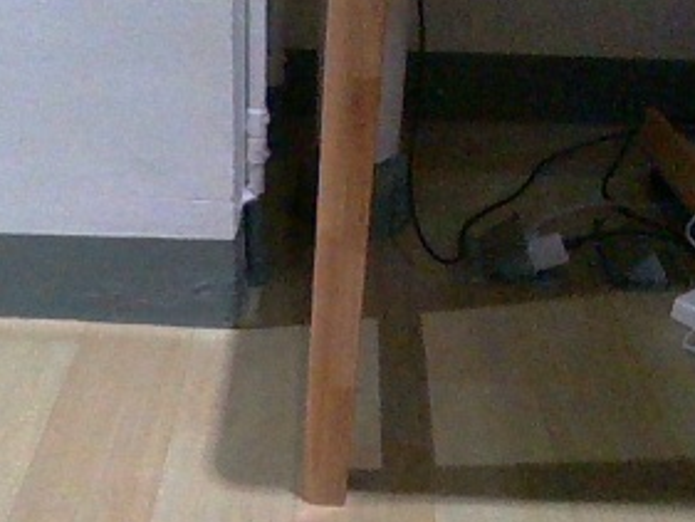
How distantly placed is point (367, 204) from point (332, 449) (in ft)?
0.725

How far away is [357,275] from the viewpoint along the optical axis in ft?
2.462

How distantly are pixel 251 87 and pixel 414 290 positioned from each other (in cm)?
33.9

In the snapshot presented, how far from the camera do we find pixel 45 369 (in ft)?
3.330

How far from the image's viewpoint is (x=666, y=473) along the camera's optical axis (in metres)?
0.916

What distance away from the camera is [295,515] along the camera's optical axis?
2.769 feet

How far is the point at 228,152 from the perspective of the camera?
0.991 m

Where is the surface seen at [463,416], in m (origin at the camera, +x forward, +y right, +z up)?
(0.975, 0.113, -0.154)

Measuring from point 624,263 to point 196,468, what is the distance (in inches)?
24.40

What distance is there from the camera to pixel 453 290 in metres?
1.191

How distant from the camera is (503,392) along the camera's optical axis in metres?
1.016

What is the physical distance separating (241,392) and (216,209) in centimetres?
18.9

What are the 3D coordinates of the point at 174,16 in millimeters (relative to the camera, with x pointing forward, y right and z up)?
(928, -163, 228)

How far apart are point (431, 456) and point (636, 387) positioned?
0.251 m

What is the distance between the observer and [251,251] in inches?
43.62

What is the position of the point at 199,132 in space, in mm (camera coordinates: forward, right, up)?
(976, -147, 126)

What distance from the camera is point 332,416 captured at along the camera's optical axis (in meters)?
0.809

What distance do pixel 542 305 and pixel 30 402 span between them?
587mm
